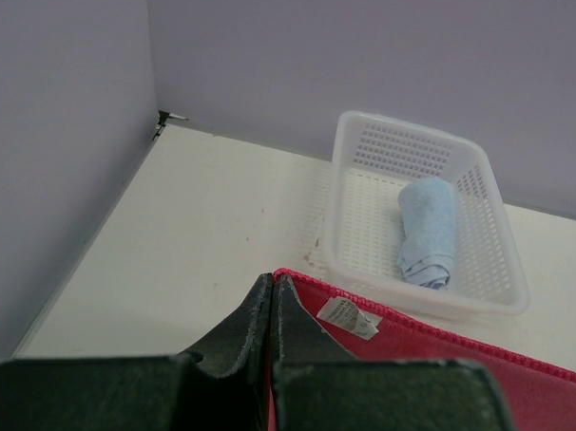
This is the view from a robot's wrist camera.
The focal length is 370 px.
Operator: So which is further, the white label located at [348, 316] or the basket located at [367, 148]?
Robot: the basket
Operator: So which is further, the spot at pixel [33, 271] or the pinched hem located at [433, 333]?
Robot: the spot at pixel [33, 271]
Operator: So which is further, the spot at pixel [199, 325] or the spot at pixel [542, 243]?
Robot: the spot at pixel [542, 243]
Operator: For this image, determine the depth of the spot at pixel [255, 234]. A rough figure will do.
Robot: 56 cm
